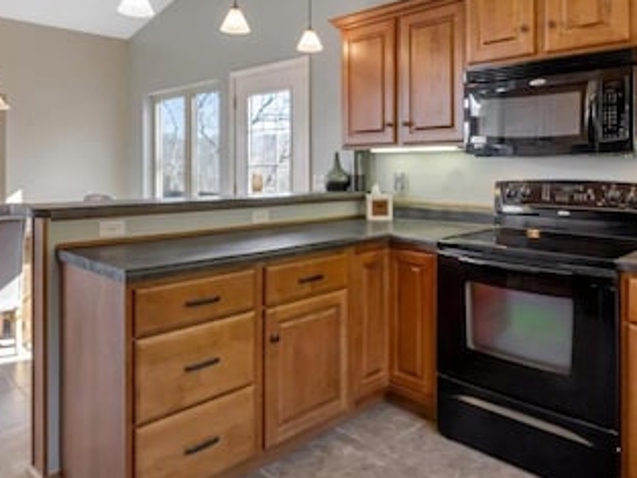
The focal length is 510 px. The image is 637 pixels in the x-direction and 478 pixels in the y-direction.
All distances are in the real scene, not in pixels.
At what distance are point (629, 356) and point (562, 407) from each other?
35cm

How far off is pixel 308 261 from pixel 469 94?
1224 millimetres

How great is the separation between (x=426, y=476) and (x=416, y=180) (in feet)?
5.85

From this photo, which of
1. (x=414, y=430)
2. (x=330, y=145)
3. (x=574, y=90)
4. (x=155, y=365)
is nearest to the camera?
(x=155, y=365)

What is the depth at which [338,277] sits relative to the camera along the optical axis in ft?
8.17

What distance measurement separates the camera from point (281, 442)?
2.35 m

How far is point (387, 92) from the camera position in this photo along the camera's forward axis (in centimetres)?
302

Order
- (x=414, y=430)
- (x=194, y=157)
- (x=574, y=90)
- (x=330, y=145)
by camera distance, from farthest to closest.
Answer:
(x=194, y=157), (x=330, y=145), (x=414, y=430), (x=574, y=90)

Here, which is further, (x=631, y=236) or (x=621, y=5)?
(x=631, y=236)

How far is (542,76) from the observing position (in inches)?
90.5

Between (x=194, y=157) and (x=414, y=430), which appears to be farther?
(x=194, y=157)

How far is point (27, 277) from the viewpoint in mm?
3975

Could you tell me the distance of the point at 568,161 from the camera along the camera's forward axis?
266 centimetres

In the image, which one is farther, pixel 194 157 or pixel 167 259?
pixel 194 157

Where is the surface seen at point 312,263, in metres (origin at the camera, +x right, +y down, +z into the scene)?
(-0.02, 0.09, 2.36)

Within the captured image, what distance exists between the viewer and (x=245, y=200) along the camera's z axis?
2.76 meters

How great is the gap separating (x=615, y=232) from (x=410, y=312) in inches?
42.6

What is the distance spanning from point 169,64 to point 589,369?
514 centimetres

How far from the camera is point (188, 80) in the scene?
5.33 metres

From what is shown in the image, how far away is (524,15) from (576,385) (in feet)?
5.46

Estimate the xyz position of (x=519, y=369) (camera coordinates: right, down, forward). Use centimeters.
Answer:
(87, 54, 227)

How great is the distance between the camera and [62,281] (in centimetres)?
213

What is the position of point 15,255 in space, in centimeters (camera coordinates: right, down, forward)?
(-203, 8, 348)
